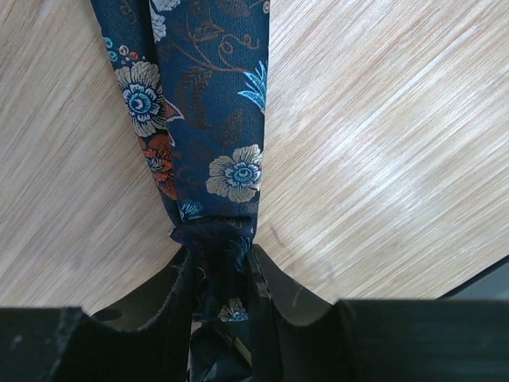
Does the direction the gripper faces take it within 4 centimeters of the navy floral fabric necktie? No.
